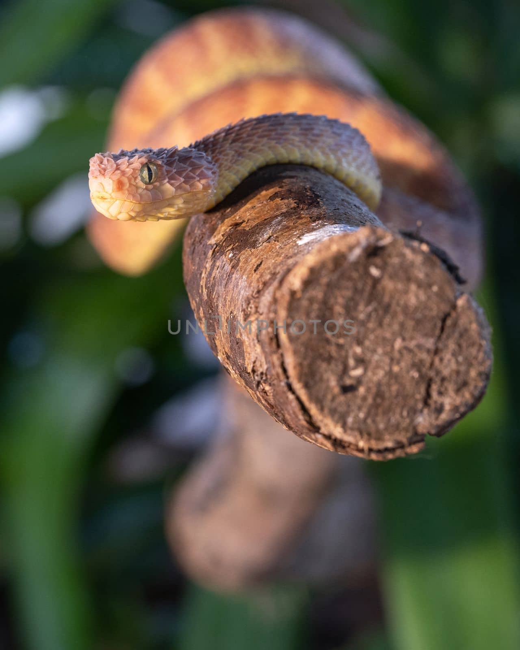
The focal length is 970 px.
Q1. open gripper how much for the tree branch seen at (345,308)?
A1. about 4.1 cm

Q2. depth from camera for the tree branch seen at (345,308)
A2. about 17.7 cm

